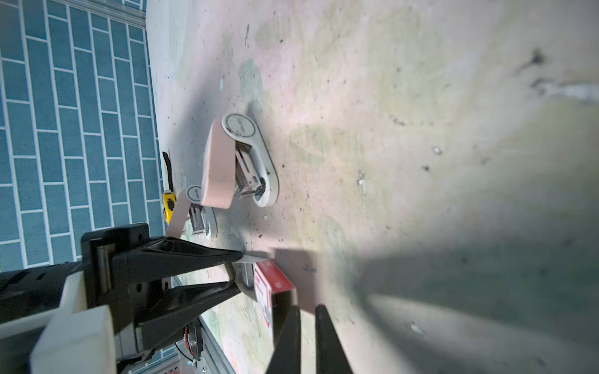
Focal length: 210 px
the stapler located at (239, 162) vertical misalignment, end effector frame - 42 mm up.
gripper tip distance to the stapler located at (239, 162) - 95 mm.
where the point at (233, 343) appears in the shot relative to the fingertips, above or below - Below.
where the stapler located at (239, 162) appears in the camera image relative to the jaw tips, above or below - Above.
